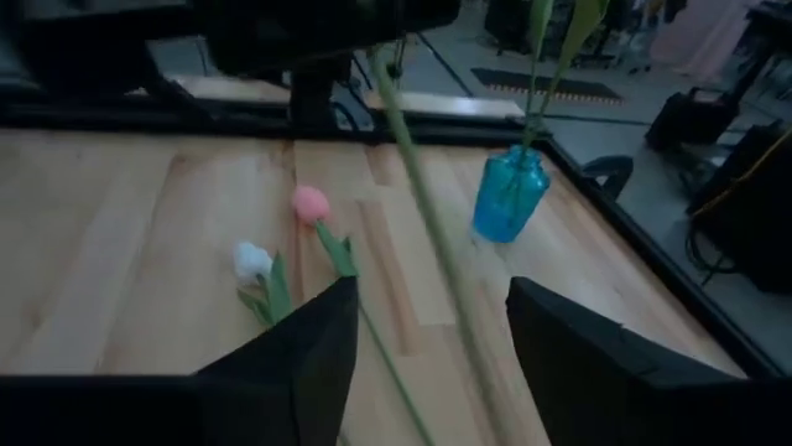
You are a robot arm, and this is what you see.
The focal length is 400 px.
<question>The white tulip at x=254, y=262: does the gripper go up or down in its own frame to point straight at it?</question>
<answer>Shift down.</answer>
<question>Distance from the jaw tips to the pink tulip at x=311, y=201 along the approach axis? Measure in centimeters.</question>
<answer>29.3 centimeters along the approach axis.</answer>
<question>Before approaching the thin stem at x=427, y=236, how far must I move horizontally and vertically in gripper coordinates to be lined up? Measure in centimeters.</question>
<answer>The alignment correction needed for the thin stem at x=427, y=236 in the gripper's own frame is 1.9 centimeters to the right and 10.6 centimeters down.</answer>
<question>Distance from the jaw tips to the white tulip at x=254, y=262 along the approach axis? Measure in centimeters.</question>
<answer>21.3 centimeters along the approach axis.</answer>
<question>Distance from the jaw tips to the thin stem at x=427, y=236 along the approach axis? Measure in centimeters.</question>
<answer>30.5 centimeters along the approach axis.</answer>
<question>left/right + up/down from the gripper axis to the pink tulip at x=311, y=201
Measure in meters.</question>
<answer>You'd move 0.101 meters to the left and 0.064 meters down.</answer>
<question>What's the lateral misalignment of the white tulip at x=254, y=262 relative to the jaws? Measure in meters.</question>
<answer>It's 0.135 meters to the left.</answer>
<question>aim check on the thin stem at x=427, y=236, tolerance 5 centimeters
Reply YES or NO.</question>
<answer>NO.</answer>
